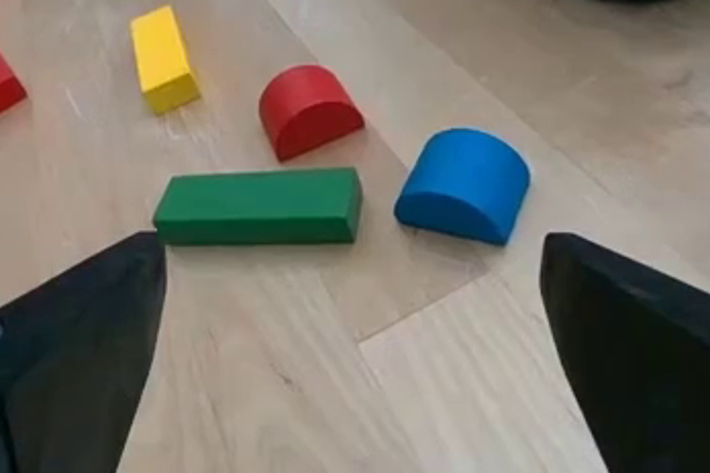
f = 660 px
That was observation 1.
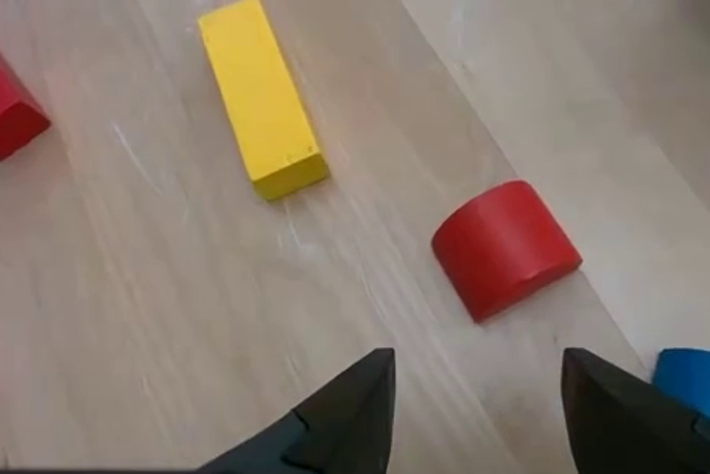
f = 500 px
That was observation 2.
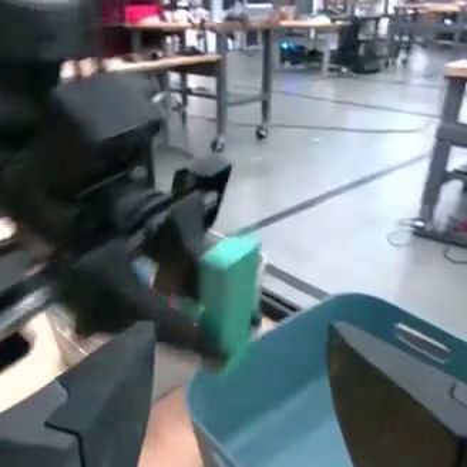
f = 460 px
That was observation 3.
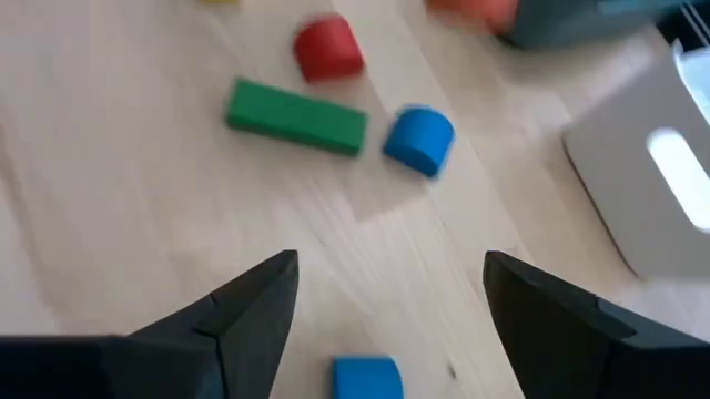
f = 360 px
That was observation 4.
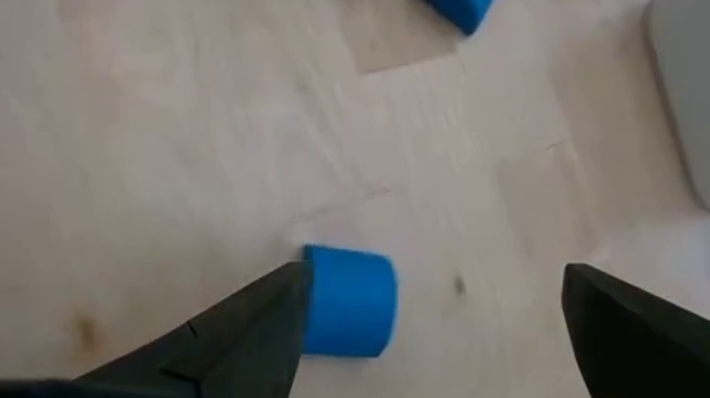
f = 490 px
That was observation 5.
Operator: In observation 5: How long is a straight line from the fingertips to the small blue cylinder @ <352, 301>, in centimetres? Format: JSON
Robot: {"estimate_cm": 5.6}
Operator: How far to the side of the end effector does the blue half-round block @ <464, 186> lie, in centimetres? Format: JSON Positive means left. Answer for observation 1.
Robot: {"left_cm": -4.3}
